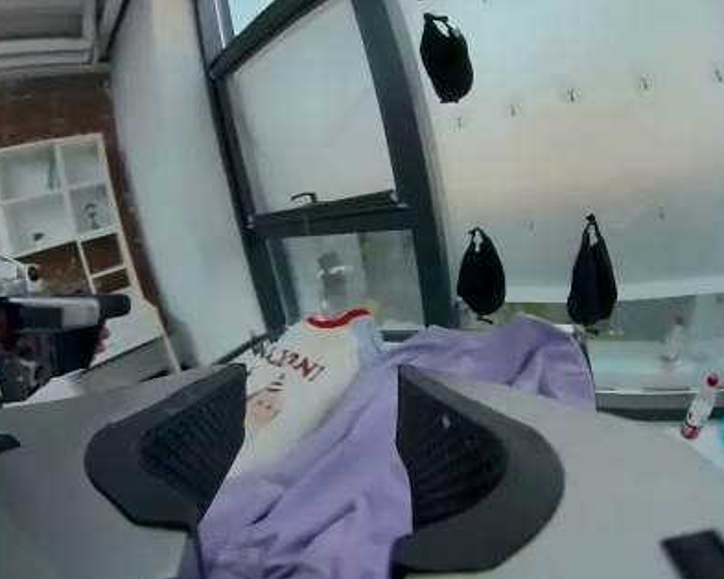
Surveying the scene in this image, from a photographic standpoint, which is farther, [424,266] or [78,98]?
[78,98]

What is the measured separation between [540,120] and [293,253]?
3.598 feet

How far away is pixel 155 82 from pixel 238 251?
0.936m

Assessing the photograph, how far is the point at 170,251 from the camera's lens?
1367 millimetres

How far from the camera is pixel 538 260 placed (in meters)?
0.733

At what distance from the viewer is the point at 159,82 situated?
81.1cm

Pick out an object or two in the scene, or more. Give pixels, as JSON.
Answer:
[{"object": "sweatshirt", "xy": [319, 541]}]

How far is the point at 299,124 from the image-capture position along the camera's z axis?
91.4 centimetres

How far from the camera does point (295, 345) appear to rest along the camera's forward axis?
0.636 m

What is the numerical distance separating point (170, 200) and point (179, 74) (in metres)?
0.621

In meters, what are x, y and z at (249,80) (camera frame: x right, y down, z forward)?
(-0.476, -0.913, 0.939)

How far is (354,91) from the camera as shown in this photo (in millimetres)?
748

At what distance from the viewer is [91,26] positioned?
2.493 feet

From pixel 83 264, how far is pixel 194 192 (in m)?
1.053

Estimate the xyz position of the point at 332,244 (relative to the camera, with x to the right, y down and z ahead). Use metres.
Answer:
(-0.118, -0.183, 1.127)

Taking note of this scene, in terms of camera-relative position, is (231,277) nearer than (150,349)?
Yes

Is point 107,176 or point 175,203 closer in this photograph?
point 175,203

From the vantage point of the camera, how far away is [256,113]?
0.998 meters
